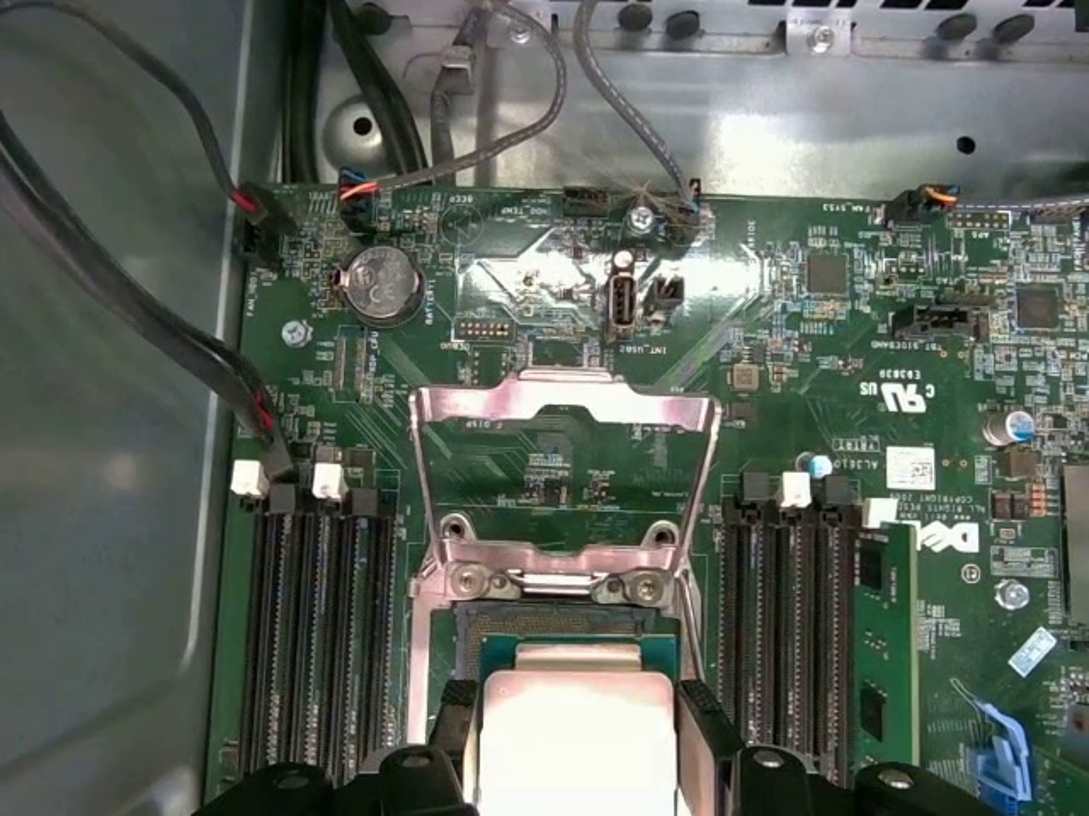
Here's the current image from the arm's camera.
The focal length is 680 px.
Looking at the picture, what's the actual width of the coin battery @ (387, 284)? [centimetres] 2.1 centimetres
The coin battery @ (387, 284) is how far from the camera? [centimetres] 18.1 centimetres
